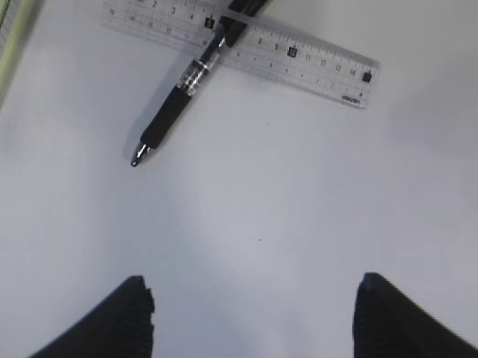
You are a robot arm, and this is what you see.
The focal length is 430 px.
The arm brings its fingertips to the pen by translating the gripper 9 millimetres to the left, 56 millimetres up and 166 millimetres forward.
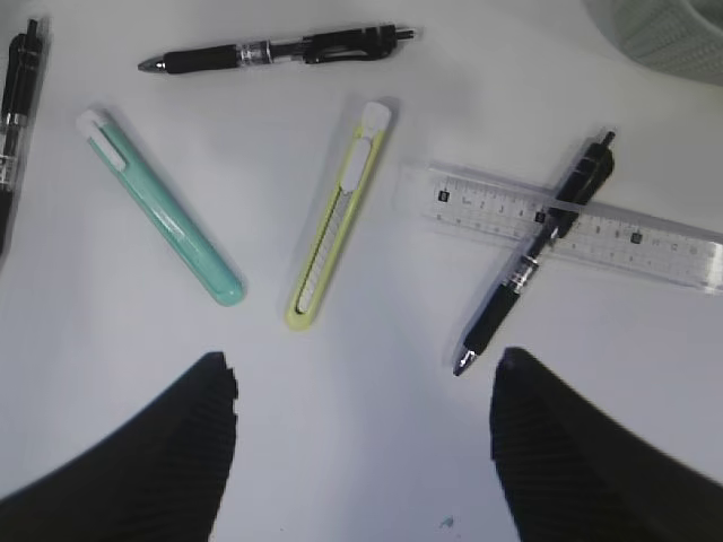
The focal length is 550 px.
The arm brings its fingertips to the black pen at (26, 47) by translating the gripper 176 millimetres to the left, 48 millimetres up and 227 millimetres forward.
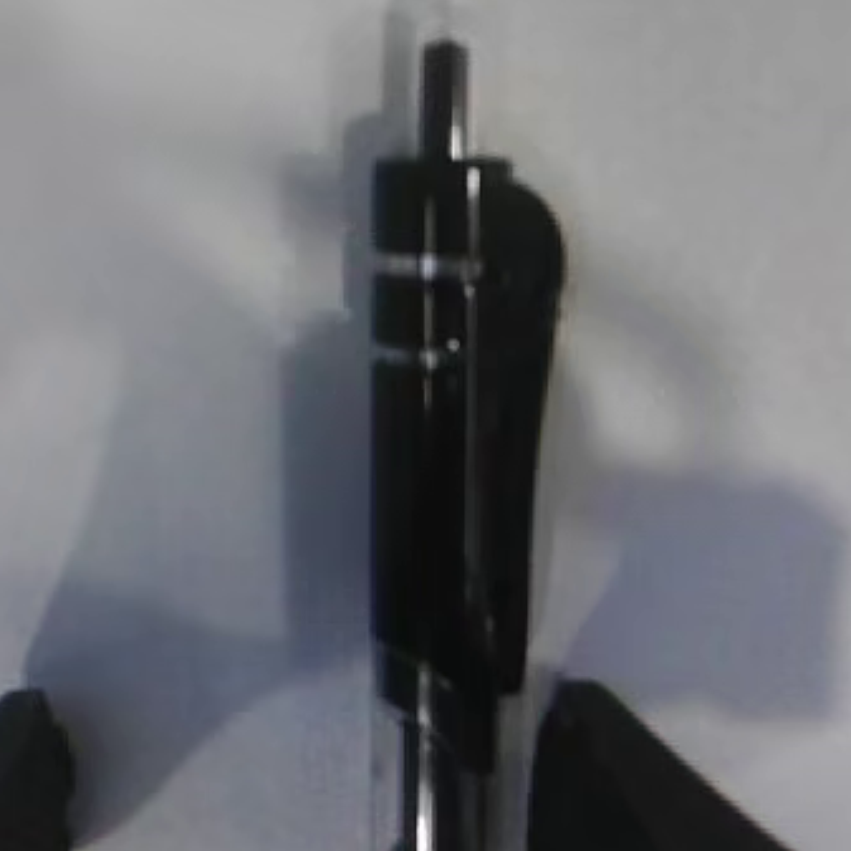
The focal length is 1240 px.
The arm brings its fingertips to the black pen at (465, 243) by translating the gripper 14 millimetres to the right, 48 millimetres up and 2 millimetres back.
